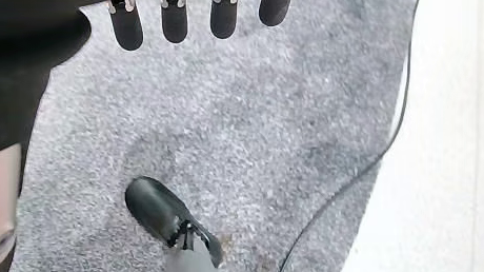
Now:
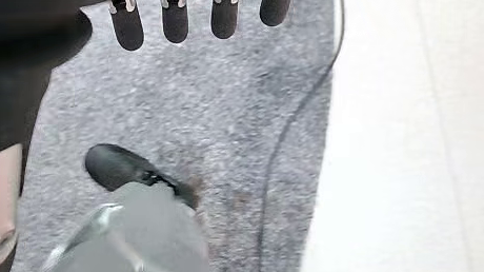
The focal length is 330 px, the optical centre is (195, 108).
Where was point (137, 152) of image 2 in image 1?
[176, 193]
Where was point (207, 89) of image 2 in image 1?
[256, 148]
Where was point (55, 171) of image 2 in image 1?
[96, 192]
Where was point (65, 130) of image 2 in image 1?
[115, 155]
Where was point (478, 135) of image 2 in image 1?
out of view
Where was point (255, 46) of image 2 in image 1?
[311, 117]
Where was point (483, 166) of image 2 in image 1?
out of view
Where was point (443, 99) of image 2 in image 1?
[480, 214]
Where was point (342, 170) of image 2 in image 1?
[367, 261]
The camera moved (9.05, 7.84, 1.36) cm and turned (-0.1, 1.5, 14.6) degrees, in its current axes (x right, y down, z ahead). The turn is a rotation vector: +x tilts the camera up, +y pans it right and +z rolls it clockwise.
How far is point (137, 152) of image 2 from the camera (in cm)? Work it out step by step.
Match in image 1: (176, 193)
Lens distortion: small
With the camera's turn undone = (176, 193) rotated by (0.1, -1.5, -14.6) degrees = (189, 196)
Shift in x = 189 - 137 = 52 px
Pixels from centre = 189 - 195 = -6 px
Depth = (focal length * move right - pixels from centre * move ahead) / shift = (330 * 9.05 - (-6) * 1.36) / 52 = (2986.5 - (-8.16)) / 52 = 2994.66 / 52 = 57.6 cm
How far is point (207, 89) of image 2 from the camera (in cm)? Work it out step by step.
Match in image 1: (256, 148)
Lens distortion: small
With the camera's turn undone = (256, 148) rotated by (0.1, -1.5, -14.6) degrees = (255, 132)
Shift in x = 255 - 207 = 48 px
Pixels from centre = 255 - 195 = 60 px
Depth = (focal length * move right - pixels from centre * move ahead) / shift = (330 * 9.05 - 60 * 1.36) / 48 = (2986.5 - 81.6) / 48 = 2904.9 / 48 = 60.5 cm
